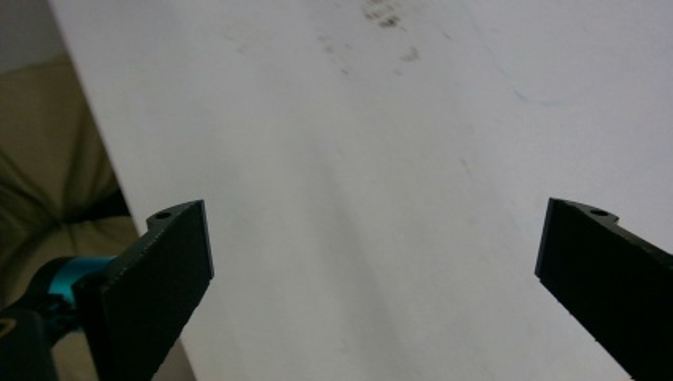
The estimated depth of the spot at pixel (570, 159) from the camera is 0.26 m.
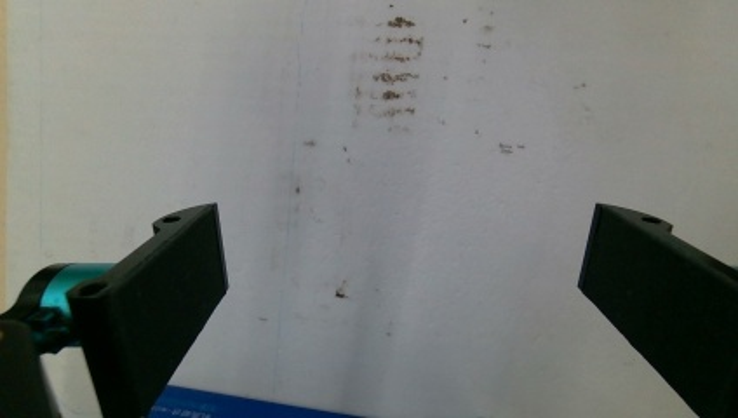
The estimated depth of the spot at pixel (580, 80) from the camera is 0.23 m.
